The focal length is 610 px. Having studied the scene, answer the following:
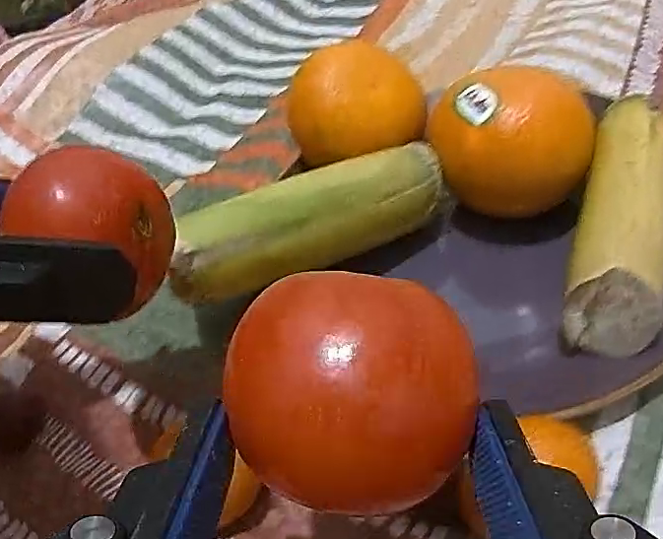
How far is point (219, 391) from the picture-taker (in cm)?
20.5

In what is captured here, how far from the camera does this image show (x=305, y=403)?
0.100m

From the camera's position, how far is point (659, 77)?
304 mm

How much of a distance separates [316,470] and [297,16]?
409mm

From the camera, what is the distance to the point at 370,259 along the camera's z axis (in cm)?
24.2

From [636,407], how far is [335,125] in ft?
0.519

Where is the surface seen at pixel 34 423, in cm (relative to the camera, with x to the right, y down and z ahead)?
(-11.2, 5.8, 20.6)

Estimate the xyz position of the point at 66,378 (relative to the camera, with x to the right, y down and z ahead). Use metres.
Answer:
(-0.105, 0.043, 0.223)

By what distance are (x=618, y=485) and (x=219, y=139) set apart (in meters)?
0.271

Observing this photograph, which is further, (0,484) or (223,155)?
(223,155)

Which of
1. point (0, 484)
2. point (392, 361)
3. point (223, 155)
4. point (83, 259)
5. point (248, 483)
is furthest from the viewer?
point (223, 155)

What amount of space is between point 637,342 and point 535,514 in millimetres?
114

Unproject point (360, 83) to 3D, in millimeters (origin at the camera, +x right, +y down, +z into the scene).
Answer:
(12, -78, 248)

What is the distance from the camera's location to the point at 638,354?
174 millimetres

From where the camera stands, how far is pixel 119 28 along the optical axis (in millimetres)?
399

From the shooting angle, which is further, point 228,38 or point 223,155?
point 228,38

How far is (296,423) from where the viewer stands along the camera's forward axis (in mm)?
100

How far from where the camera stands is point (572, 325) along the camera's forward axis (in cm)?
18.0

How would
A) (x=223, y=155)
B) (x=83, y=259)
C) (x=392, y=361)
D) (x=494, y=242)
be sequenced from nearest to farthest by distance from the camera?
1. (x=392, y=361)
2. (x=83, y=259)
3. (x=494, y=242)
4. (x=223, y=155)

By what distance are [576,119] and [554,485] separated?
16.3 cm

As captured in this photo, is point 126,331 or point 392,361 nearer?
point 392,361

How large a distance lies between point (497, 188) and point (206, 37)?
0.285 meters

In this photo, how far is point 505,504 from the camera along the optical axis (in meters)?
0.089
